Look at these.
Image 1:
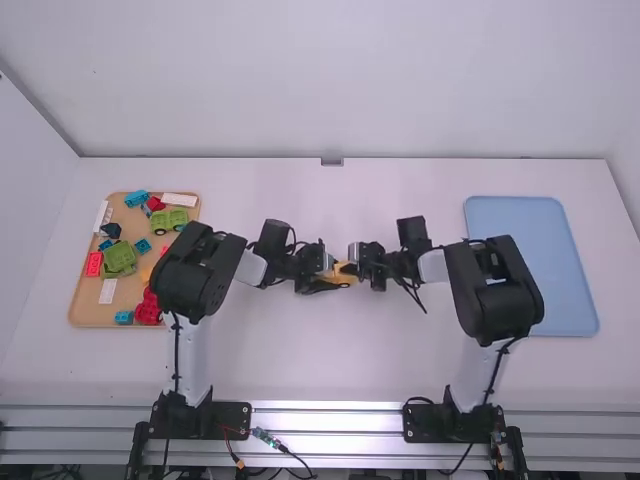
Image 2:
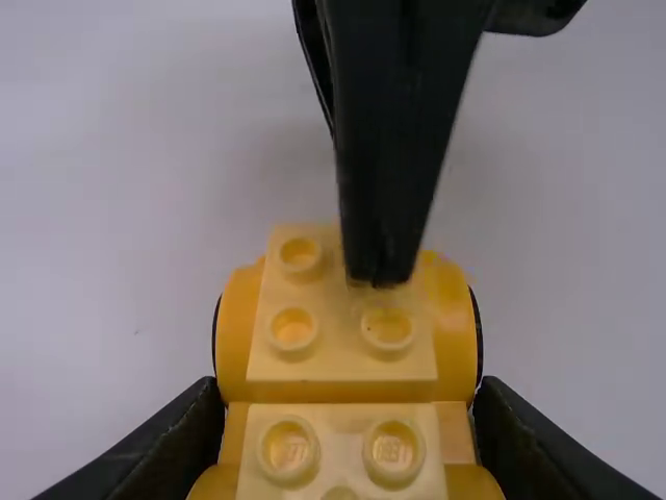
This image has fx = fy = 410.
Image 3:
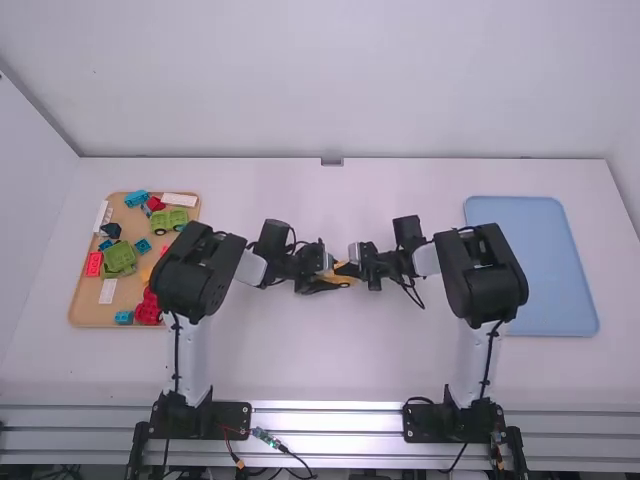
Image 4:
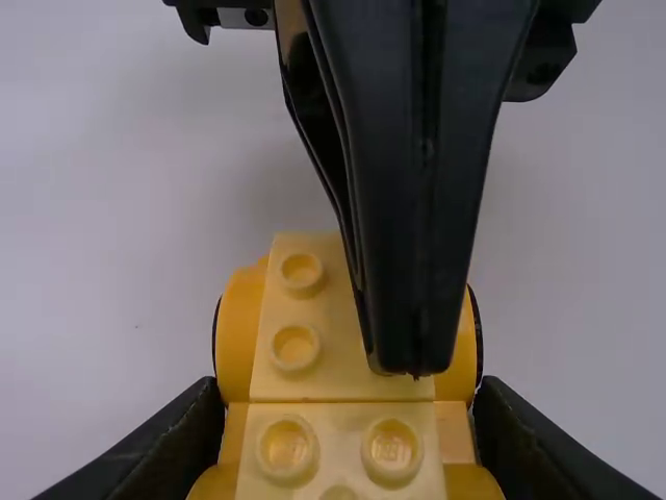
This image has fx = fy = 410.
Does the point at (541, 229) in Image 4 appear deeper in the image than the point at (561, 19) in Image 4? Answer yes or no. Yes
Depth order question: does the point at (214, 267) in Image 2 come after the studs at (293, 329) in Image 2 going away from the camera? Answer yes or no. Yes
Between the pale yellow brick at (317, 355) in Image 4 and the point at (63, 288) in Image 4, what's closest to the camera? The pale yellow brick at (317, 355) in Image 4
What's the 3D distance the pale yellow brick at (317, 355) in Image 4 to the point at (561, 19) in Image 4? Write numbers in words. Ten centimetres
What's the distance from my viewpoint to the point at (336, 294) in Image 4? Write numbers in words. Eight centimetres
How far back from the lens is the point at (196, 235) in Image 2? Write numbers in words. Fifteen centimetres
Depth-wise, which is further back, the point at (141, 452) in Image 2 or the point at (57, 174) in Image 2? The point at (57, 174) in Image 2
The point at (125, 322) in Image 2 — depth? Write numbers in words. Thirteen centimetres
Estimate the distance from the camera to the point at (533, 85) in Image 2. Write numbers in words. Eighteen centimetres
